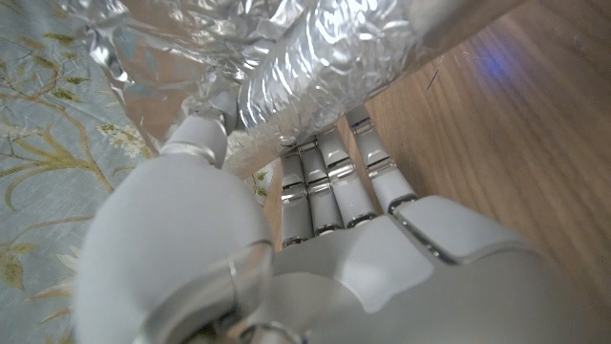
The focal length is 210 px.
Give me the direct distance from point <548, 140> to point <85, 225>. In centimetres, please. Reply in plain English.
distance from point <548, 140> to point <85, 225> is roughly 53.7 cm
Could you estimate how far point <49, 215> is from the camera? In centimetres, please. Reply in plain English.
The camera sees point <49, 215> at a depth of 31.7 cm.
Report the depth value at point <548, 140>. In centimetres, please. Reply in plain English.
Point <548, 140> lies at roughly 11.9 cm from the camera.
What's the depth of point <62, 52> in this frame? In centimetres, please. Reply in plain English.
Point <62, 52> has a depth from the camera of 46.1 cm.
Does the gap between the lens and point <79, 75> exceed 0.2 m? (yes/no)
Yes
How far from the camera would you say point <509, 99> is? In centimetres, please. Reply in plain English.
Looking through the camera, point <509, 99> is about 14.6 cm away.
